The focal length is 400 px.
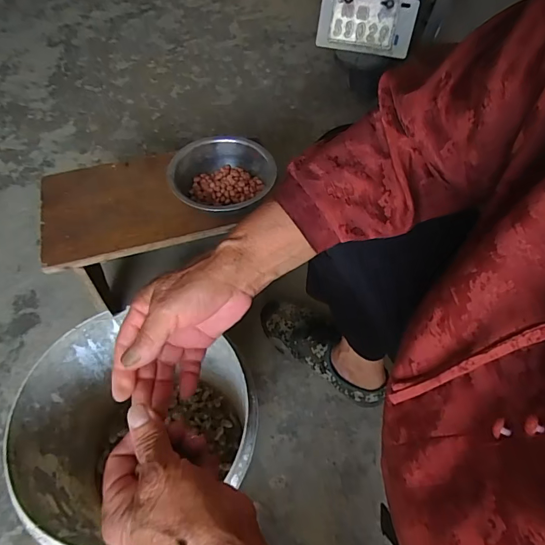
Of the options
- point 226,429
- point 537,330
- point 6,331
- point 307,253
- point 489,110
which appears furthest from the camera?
point 6,331

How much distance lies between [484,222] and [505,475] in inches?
7.09

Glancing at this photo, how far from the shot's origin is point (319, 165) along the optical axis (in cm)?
33.6

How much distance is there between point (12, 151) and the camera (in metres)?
1.060

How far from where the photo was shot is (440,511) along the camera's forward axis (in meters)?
0.235

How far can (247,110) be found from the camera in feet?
3.774

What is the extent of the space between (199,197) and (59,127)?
0.718 meters

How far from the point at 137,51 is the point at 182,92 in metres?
0.300

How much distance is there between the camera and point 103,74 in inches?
49.52

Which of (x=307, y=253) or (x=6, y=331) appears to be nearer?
(x=307, y=253)

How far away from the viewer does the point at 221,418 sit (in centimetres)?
67.4

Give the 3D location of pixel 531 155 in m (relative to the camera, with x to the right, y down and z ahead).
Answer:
(0.168, -0.076, 0.253)

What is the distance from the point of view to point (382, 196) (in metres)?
0.344

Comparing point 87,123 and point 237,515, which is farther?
point 87,123

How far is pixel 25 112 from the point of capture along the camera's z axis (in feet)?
3.757

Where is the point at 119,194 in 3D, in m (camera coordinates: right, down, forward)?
(-0.255, -0.132, 0.668)

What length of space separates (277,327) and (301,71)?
941mm

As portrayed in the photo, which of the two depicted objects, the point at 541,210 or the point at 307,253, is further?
the point at 307,253

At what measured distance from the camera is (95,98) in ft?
3.886

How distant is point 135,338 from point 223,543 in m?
0.158

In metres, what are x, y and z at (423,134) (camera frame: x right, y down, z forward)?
(0.119, -0.109, 0.307)

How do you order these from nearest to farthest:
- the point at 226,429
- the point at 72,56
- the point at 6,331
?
the point at 226,429 < the point at 6,331 < the point at 72,56

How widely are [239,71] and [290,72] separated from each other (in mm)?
166
